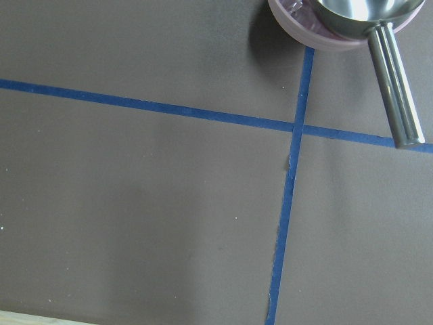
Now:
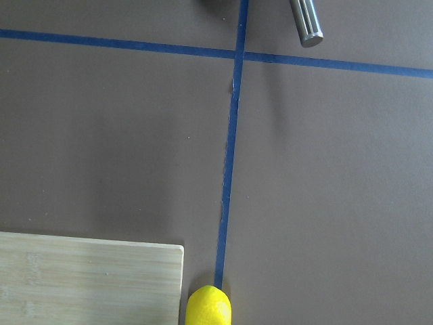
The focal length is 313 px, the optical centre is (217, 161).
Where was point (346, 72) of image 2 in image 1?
[418, 155]
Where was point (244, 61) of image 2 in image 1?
[303, 135]
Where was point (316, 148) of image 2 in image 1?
[380, 239]
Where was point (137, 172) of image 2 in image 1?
[175, 254]
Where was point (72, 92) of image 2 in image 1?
[108, 159]
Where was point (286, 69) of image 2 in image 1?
[350, 147]
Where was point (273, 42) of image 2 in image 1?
[337, 117]
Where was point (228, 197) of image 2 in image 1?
[276, 289]
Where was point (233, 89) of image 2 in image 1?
[289, 166]
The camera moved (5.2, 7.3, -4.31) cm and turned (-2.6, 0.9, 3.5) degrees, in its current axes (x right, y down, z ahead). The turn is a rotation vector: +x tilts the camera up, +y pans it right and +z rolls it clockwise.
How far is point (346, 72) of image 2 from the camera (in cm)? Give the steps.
Match in image 1: (418, 155)
Lens distortion: small
Corrected for the turn = (418, 155) rotated by (2.6, -0.9, -3.5) degrees = (411, 129)
Shift in x = 411 - 346 = 65 px
Pixels from centre = 411 - 217 = 194 px
Depth = (focal length × move right - pixels from centre × move ahead) / shift = (313 × 5.2 - 194 × (-4.31)) / 65 = (1627.6 - (-836.14)) / 65 = 2463.74 / 65 = 37.9 cm
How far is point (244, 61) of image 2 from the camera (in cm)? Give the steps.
Match in image 1: (303, 135)
Lens distortion: small
Corrected for the turn = (303, 135) rotated by (2.6, -0.9, -3.5) degrees = (296, 116)
Shift in y = 116 - 61 = 55 px
Pixels from centre = 116 - 161 = -45 px
Depth = (focal length × move down - pixels from centre × move ahead) / shift = (313 × 7.3 - (-45) × (-4.31)) / 55 = (2284.9 - 193.95) / 55 = 2090.95 / 55 = 38.0 cm
